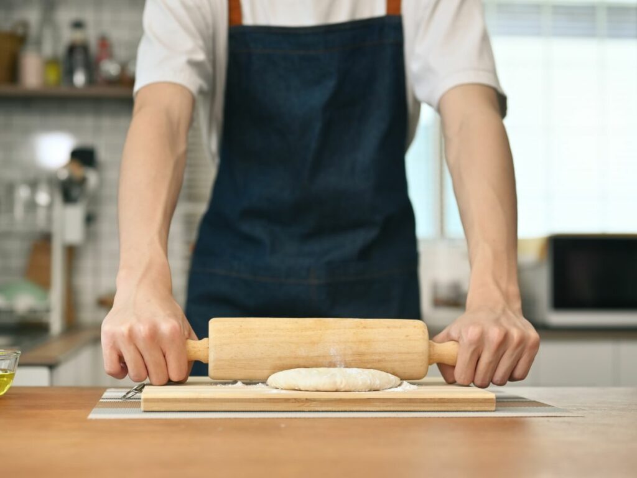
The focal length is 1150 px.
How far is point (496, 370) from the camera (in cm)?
129.3
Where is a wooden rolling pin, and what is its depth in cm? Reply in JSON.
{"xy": [318, 346], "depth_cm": 125.5}
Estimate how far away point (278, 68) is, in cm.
170.6
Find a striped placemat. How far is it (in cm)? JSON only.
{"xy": [505, 407], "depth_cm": 122.5}
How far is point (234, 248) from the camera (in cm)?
167.8
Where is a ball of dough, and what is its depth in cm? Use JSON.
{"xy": [333, 379], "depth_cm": 120.0}
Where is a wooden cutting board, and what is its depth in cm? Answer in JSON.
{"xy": [312, 400], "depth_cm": 117.2}
